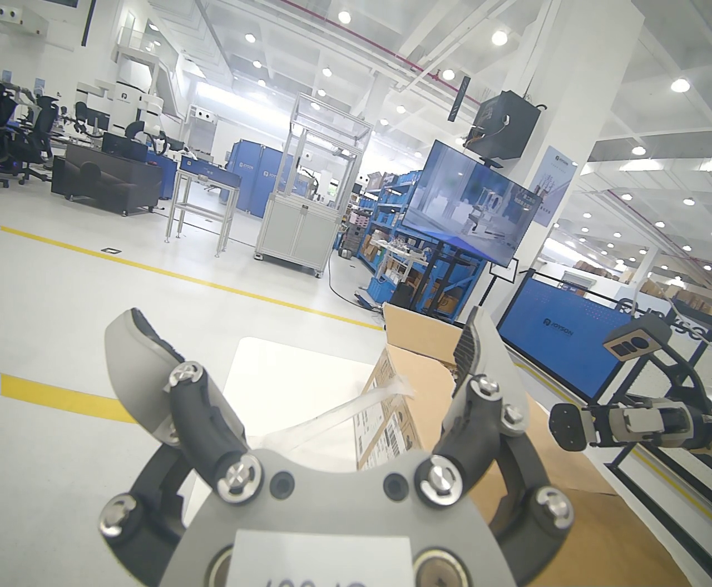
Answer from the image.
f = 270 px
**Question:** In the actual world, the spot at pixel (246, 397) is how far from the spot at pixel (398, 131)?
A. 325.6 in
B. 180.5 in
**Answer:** A

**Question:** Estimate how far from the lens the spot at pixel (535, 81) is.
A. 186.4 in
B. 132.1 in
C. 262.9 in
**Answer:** B

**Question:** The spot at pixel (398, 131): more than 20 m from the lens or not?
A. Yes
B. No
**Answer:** B

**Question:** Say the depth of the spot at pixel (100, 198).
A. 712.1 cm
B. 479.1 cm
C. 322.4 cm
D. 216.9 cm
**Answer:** C

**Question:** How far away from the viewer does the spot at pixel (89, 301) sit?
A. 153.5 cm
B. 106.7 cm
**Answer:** A

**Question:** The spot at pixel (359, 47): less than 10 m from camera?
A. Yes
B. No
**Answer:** A

